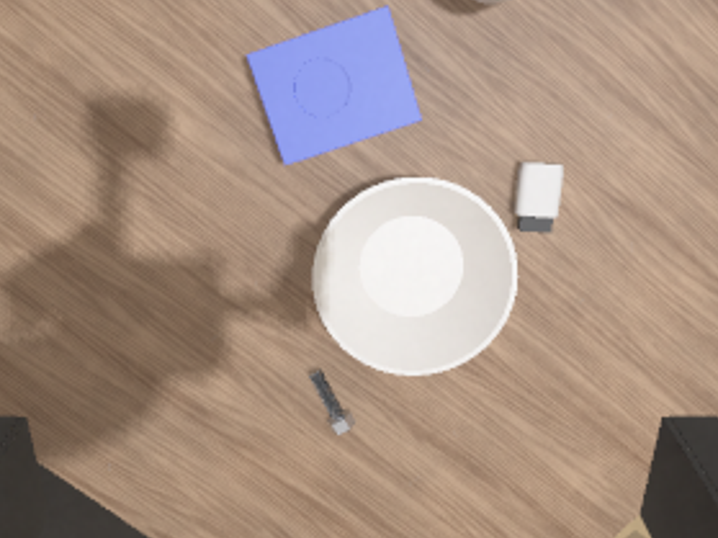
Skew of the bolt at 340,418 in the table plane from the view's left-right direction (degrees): 64
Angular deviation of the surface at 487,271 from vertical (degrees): 39
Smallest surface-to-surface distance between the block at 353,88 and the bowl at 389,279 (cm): 2.7
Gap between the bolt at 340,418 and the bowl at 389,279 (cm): 3.7
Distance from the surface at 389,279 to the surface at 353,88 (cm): 12.5
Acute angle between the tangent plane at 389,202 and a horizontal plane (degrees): 51
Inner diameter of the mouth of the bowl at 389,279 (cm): 11.7
